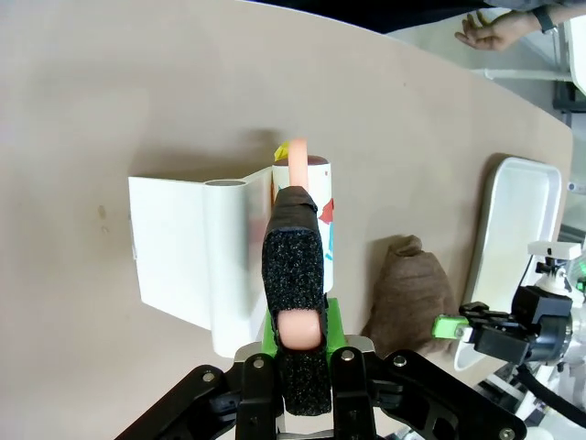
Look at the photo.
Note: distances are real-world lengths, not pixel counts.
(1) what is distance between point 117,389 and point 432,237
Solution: 0.397 metres
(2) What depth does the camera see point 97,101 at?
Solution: 0.193 metres
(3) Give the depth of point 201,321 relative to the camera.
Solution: 0.217 metres
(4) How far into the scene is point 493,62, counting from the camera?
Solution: 1.535 metres
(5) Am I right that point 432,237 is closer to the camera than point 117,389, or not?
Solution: no
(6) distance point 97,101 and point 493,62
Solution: 2.088 metres
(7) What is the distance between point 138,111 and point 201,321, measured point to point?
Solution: 0.158 metres
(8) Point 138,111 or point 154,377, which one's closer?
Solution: point 138,111
